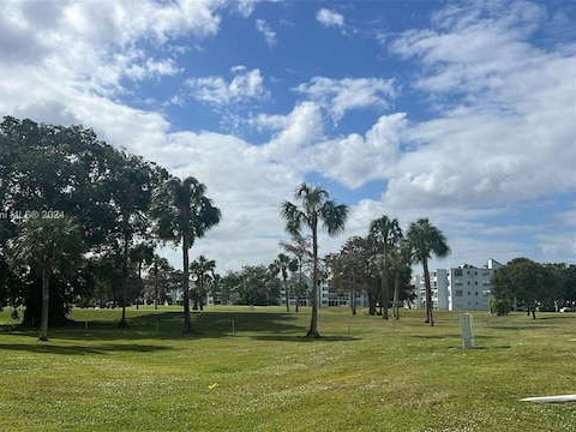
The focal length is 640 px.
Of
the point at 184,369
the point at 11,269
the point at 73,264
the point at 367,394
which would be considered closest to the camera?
the point at 367,394

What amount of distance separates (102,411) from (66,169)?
140ft

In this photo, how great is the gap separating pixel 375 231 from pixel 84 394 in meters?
53.5

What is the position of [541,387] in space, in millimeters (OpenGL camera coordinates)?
(5675, -3824, -14210)

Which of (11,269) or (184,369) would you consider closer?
(184,369)

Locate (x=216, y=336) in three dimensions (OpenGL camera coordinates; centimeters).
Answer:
(-504, -852, -4515)

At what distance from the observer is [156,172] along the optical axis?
61146mm

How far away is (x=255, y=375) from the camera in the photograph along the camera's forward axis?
19825 mm

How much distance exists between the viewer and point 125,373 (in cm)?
2059

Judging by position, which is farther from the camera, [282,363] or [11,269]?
[11,269]

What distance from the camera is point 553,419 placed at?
34.9ft

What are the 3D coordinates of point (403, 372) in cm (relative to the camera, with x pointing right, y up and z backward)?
(329, -445, -1809)

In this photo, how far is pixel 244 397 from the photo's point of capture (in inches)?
590

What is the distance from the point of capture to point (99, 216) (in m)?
52.8

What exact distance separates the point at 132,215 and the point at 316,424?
4948 cm

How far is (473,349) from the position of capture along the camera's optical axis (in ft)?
83.1

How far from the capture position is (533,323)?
5753 centimetres

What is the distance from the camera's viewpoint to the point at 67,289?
2175 inches

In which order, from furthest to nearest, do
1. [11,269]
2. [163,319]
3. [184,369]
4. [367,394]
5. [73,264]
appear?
[163,319]
[11,269]
[73,264]
[184,369]
[367,394]

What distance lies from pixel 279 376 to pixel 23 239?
971 inches

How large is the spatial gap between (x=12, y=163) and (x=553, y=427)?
49073 mm

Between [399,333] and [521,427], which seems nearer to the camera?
[521,427]

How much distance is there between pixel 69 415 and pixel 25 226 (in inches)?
1134
